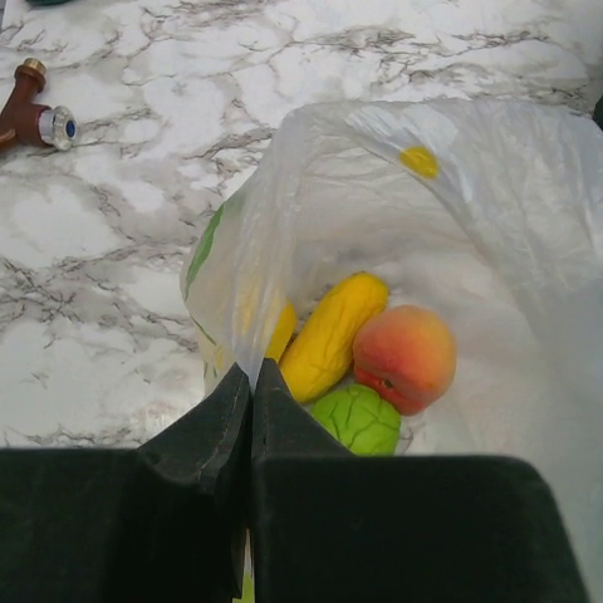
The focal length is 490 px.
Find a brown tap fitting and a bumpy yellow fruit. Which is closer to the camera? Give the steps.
Brown tap fitting: at (27, 122), depth ~ 44.4 cm
Bumpy yellow fruit: at (317, 361), depth ~ 37.1 cm
Compare the depths: 37.1 < 44.4
Answer: bumpy yellow fruit
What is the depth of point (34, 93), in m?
0.477
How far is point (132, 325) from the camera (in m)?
0.421
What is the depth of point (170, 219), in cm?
45.1
